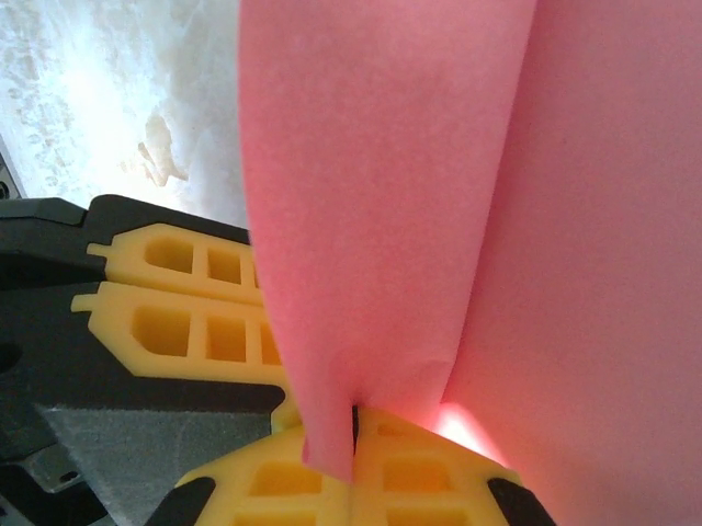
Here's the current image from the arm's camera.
How much distance separates the camera from the pink paper at <376, 103>?
Options: 2 inches | 1 inch
2 inches
